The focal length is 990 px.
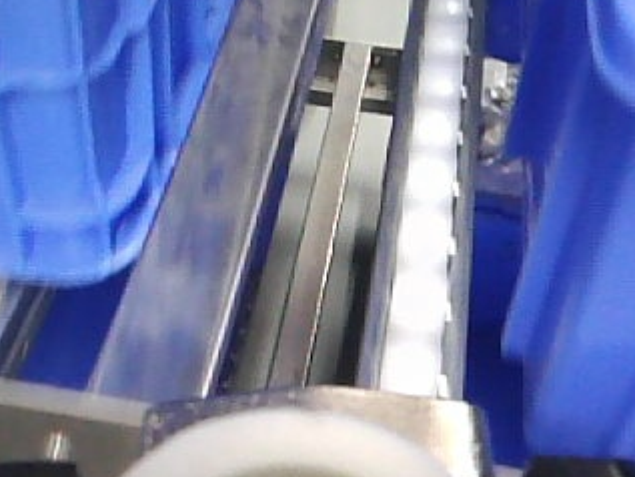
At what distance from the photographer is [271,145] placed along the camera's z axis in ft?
1.327

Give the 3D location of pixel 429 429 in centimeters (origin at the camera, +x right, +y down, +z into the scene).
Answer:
(3.3, 5.7, 29.5)

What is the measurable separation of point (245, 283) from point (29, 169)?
0.285ft

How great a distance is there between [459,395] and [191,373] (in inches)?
3.54

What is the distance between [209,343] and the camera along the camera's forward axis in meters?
0.335

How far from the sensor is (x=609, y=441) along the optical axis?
1.067 ft

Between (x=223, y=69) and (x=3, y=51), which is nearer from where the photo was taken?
(x=3, y=51)

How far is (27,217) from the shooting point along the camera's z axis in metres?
0.348

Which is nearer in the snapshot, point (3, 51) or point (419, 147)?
point (3, 51)

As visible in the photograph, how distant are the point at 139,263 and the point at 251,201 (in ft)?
0.170

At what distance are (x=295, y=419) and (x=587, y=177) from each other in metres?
0.185

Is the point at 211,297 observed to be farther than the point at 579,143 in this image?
Yes

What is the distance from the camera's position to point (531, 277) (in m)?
0.336

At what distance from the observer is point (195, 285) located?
0.350 m

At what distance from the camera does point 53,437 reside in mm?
315

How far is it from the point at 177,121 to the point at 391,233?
99 mm

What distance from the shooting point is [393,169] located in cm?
42.4

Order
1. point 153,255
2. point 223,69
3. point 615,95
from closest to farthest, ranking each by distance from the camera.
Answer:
point 615,95 < point 153,255 < point 223,69

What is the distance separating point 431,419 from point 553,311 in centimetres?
5.1

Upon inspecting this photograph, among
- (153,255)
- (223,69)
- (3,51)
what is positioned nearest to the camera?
(3,51)

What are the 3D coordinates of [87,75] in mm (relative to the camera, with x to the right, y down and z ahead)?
(-72, -51, 308)

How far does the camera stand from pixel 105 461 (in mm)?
310

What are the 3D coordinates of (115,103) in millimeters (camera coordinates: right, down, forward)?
(-68, -46, 333)
